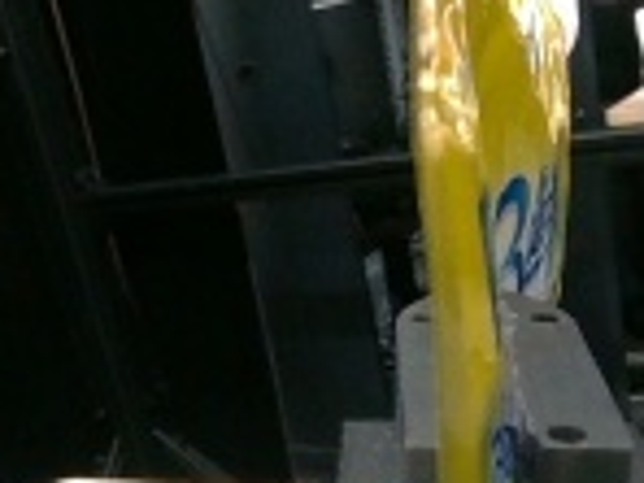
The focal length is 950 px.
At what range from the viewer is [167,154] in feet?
5.263

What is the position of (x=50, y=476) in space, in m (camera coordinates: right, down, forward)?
(-0.446, 0.390, 1.567)

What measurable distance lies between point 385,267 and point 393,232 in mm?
104

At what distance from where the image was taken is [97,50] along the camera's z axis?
1.571 m

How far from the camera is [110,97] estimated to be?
158.9 cm

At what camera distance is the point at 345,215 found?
165.5cm

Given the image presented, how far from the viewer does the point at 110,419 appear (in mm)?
1658

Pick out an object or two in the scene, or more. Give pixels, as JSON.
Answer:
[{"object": "pouch", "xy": [476, 158]}]

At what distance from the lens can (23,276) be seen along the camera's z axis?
1549mm

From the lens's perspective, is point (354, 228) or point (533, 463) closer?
point (533, 463)

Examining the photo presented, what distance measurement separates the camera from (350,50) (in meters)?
1.987

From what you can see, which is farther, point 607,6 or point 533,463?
point 607,6

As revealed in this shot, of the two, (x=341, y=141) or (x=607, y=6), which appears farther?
(x=341, y=141)

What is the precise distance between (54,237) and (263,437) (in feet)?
1.725

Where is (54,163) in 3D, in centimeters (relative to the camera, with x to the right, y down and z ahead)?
(-41.6, -11.9, 154.0)

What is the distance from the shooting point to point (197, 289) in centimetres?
168.4

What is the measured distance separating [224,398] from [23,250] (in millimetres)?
443

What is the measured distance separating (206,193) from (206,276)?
0.886 feet
